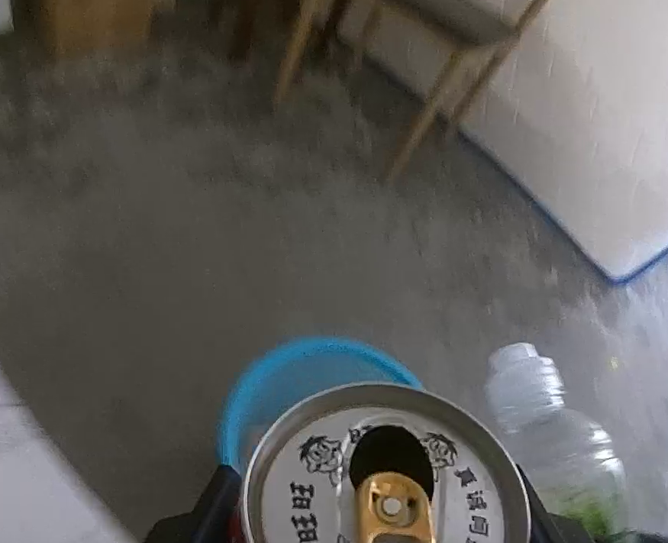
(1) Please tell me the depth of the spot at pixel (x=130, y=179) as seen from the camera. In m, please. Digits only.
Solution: 0.854
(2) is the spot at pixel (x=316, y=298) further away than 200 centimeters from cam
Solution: No
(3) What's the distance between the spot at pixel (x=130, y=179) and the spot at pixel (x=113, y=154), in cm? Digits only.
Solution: 8.9
